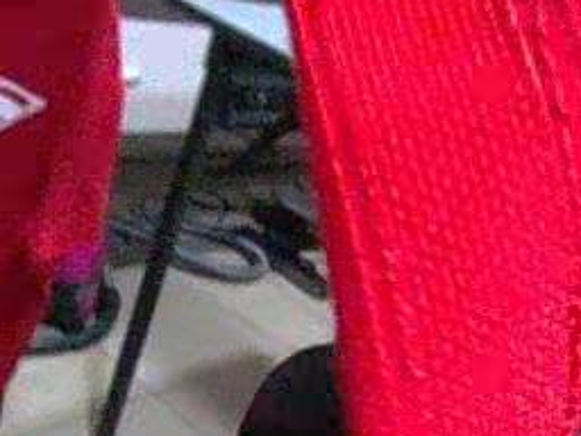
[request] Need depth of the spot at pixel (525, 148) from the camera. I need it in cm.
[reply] 6.2 cm
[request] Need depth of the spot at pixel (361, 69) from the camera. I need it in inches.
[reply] 2.4 in
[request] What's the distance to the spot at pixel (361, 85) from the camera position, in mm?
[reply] 62 mm
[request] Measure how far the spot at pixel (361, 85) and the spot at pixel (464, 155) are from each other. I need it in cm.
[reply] 0.8 cm
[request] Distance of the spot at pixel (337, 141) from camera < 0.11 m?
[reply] Yes
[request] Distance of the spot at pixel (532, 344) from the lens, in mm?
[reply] 60 mm
